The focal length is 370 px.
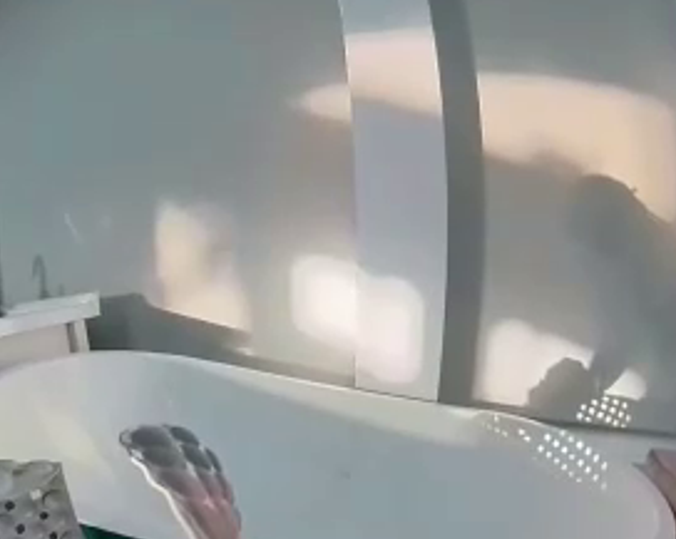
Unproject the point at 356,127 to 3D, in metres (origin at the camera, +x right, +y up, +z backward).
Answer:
(0.052, 0.344, -0.977)

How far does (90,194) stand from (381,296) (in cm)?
110.9

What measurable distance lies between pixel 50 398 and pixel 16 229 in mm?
1109

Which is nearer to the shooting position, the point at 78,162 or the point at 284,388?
the point at 284,388

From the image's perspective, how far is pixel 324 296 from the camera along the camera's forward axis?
114.4 cm

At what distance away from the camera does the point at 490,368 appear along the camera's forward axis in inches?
41.65

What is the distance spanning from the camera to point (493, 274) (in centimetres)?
106.4

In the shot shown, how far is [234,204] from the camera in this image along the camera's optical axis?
118.5cm

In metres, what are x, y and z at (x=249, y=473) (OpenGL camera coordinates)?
(-0.210, -0.510, -0.839)

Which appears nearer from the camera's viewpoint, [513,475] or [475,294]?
[513,475]

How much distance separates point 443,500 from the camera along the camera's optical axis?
30.58 inches

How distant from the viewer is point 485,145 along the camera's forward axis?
1076 mm

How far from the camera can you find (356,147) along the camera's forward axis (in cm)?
97.4

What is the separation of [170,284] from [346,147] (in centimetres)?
69.8

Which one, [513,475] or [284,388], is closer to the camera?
[513,475]

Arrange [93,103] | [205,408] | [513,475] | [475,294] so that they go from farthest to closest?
[93,103], [475,294], [205,408], [513,475]

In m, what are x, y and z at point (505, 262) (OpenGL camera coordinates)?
(0.449, 0.037, -1.061)

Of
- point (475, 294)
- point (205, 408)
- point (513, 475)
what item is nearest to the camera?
point (513, 475)

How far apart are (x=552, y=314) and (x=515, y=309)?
10.6 cm

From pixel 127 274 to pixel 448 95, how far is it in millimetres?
1143

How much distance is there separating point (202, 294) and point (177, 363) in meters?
0.303

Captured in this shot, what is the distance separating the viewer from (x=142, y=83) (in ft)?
4.078

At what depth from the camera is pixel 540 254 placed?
1048 millimetres
